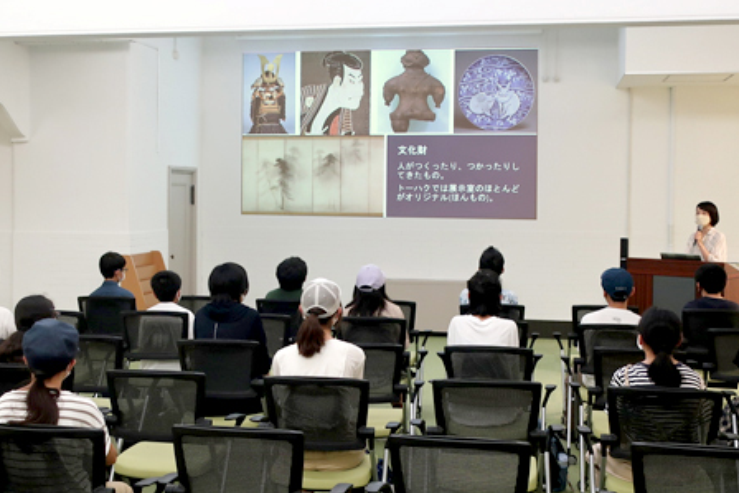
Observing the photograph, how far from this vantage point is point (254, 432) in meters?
2.64

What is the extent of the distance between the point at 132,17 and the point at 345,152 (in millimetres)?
4890

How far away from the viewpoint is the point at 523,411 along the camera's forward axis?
3.42 metres

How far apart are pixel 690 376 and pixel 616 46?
688cm

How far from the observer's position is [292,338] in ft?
17.1

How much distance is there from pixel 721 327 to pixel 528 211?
188 inches

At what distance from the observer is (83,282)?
9.18 m

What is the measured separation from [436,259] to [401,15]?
5.19m

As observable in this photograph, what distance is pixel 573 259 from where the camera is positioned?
990cm

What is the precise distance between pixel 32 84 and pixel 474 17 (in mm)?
5772

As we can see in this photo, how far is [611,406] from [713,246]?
16.9 feet

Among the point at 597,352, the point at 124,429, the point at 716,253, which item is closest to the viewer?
the point at 124,429

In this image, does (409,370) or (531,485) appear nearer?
(531,485)

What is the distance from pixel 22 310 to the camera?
389cm

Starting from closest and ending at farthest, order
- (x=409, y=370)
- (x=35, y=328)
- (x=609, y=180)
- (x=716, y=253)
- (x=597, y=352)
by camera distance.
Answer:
(x=35, y=328) → (x=597, y=352) → (x=409, y=370) → (x=716, y=253) → (x=609, y=180)

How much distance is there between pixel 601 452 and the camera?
3481 millimetres

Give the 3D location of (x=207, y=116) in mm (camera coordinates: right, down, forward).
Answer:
(-1980, -1588, 10647)

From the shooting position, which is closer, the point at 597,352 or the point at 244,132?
the point at 597,352

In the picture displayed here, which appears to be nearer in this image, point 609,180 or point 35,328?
point 35,328

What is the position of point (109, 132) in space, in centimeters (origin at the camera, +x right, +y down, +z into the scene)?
(-269, -118, 904)

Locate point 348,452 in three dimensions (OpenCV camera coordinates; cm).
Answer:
(-8, 81, 348)

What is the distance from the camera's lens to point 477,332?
461 centimetres

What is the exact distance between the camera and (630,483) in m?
3.35
